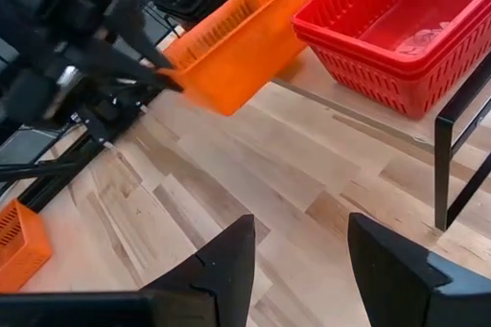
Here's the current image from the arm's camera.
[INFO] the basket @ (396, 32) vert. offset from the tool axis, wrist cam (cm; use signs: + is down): -8
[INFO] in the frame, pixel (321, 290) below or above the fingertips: below
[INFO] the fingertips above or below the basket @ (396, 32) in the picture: below
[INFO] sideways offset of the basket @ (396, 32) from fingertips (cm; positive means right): 9
